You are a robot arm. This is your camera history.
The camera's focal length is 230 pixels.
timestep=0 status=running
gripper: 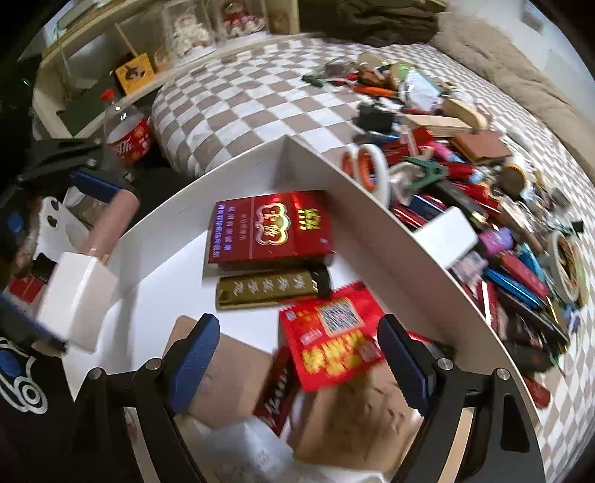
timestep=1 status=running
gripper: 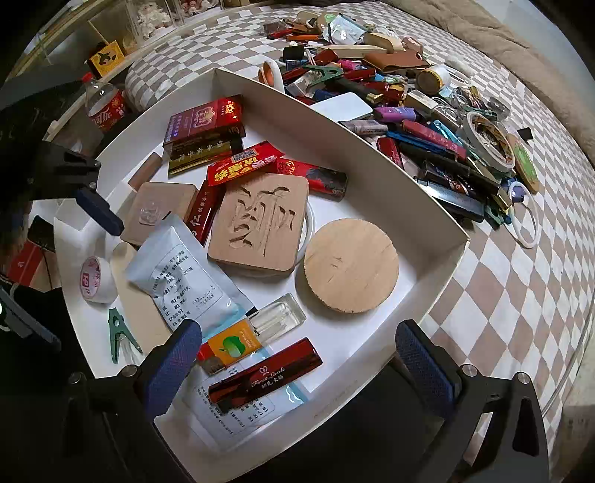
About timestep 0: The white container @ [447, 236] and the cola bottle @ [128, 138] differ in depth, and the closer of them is the white container.
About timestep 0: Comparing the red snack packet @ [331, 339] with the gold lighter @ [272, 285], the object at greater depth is the gold lighter.
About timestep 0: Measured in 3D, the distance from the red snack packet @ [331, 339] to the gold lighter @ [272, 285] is 54mm.
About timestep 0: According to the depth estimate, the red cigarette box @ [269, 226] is 161mm from the camera.
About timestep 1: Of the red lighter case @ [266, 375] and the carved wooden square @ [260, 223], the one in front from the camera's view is the red lighter case.
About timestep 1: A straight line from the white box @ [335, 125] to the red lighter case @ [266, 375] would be 188mm long.
